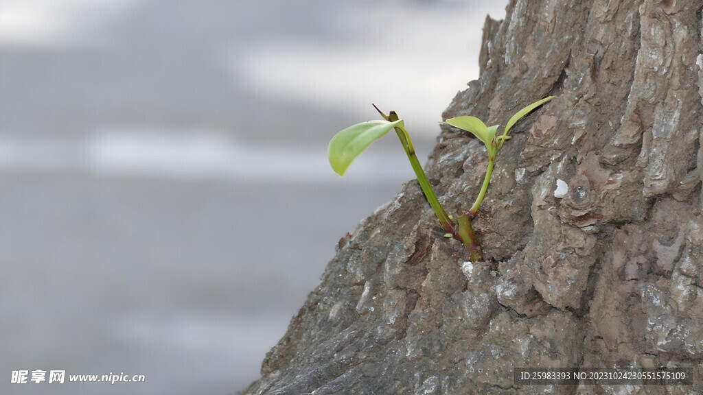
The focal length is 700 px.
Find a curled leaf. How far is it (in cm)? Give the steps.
Position in the image: (355, 142)
Endpoints: (329, 161), (399, 119)
Size in the image = √((399 - 329)² + (161 - 119)²) = 82 px
Actual size ≈ 2.6 cm
Distance from the camera = focal length · actual size / size in the image = 700 · 2.6 / 82 = 22.2 cm
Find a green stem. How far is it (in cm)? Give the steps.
Position in the image: (432, 197)
Endpoints: (375, 106), (481, 259)
Size in the image = √((481 - 375)² + (259 - 106)²) = 186 px
Actual size ≈ 6.9 cm
Distance from the camera = focal length · actual size / size in the image = 700 · 6.9 / 186 = 26.0 cm
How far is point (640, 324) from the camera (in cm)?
23.9
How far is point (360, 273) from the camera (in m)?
0.31
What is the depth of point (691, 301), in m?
0.23
